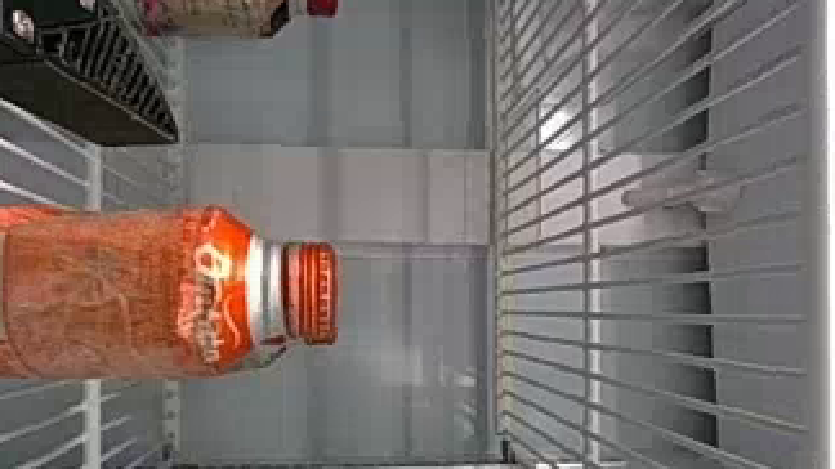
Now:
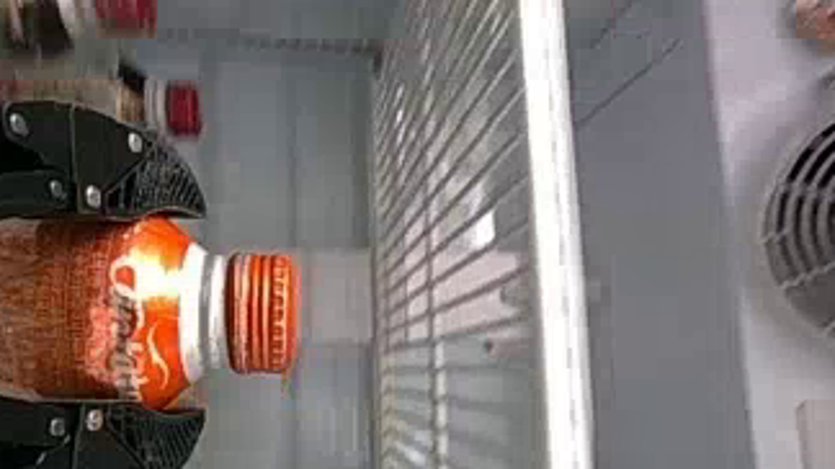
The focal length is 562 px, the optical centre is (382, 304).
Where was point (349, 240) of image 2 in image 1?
[465, 141]
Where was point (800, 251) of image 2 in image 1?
out of view
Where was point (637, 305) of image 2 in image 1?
[787, 207]
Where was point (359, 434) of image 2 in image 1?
[471, 337]
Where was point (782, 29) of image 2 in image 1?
out of view
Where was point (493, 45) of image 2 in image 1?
out of view
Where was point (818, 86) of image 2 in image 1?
out of view
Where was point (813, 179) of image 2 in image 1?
out of view
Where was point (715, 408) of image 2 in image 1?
out of view
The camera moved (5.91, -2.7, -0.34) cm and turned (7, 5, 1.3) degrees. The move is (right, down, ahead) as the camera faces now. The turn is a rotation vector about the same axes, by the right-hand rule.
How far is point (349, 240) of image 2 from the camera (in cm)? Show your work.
Same point in image 1: (465, 141)
Lens distortion: small
With the camera's turn undone = (465, 141) rotated by (-7, -5, -1.3) degrees = (411, 213)
Disparity in x = 411 - 349 = 62 px
Pixels from centre = 411 - 382 = 29 px
Depth = (focal length * move right - pixels from centre * move ahead) / disparity = (562 * 5.91 - 29 * (-0.34)) / 62 = (3321.42 - (-9.86)) / 62 = 3331.28 / 62 = 53.7 cm
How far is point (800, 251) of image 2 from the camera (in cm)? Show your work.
Same point in image 1: out of view, so can't triangulate
Depth by eye ≈ 33.3 cm
